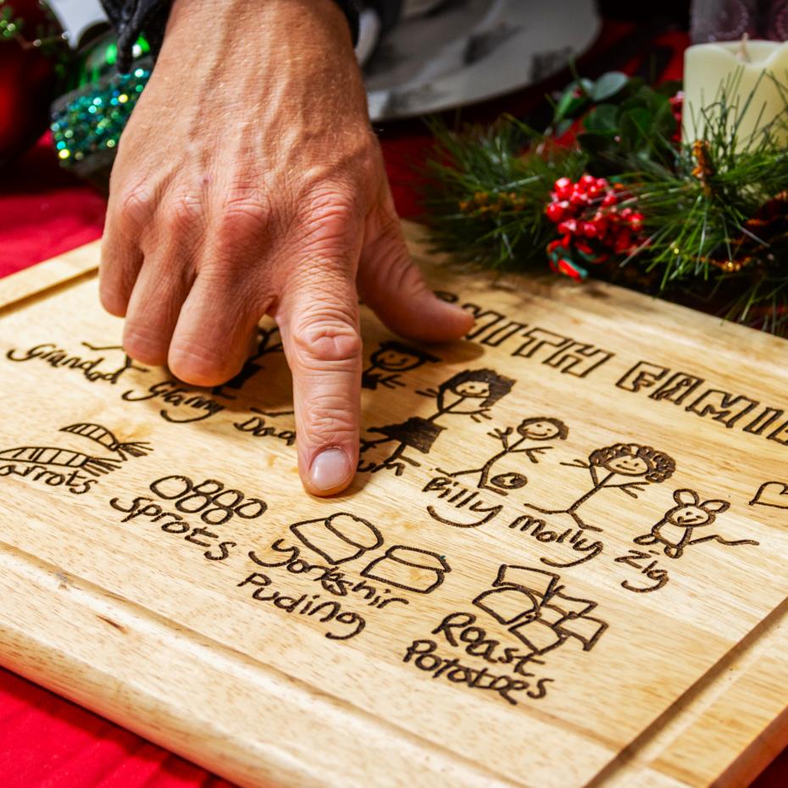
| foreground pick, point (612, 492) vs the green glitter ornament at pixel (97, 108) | Point (612, 492) |
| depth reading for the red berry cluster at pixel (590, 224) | 0.585m |
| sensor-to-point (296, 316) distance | 0.516m |
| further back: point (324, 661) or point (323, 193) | Point (323, 193) |
